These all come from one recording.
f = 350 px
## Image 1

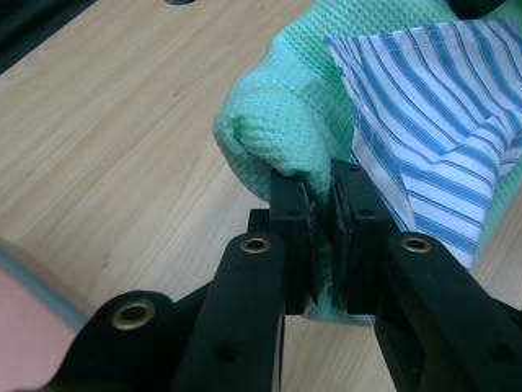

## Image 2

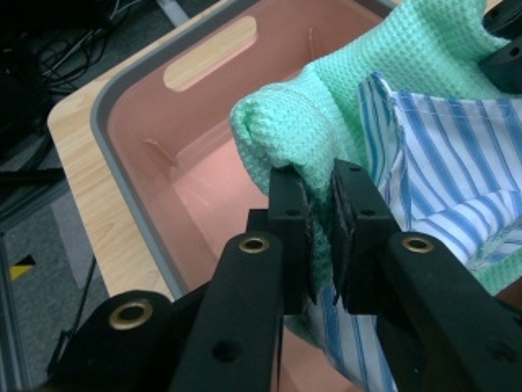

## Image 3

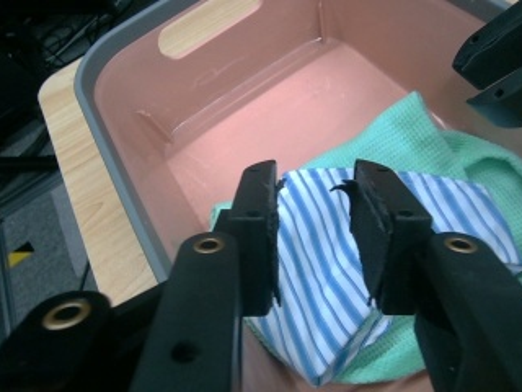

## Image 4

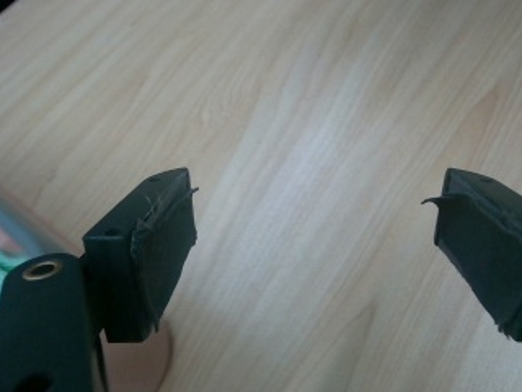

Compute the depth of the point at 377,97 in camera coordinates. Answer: About 215 millimetres from the camera.
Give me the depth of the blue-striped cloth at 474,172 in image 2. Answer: I'd estimate 115 millimetres.
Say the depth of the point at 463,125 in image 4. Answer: About 190 millimetres.
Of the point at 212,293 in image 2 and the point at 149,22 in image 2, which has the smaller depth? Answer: The point at 212,293 in image 2 is nearer the lens.
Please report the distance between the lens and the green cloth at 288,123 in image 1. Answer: It's about 97 millimetres away.
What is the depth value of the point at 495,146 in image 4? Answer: Estimated at 180 millimetres.
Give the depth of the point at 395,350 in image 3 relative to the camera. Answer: I'd estimate 172 millimetres.
